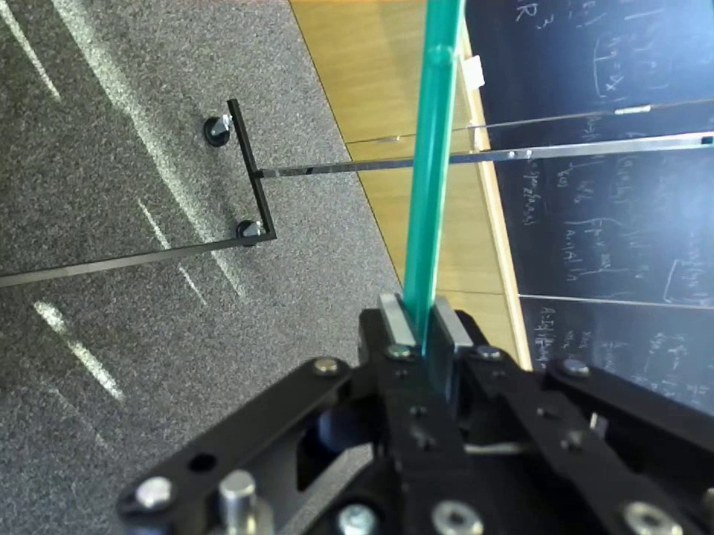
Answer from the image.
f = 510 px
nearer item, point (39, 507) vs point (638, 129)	Point (39, 507)
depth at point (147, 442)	1.56 meters
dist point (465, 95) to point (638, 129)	0.67 meters
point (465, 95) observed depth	2.22 meters
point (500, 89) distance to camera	2.17 meters
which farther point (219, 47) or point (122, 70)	Point (219, 47)
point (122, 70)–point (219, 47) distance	0.45 meters
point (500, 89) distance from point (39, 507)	2.16 meters
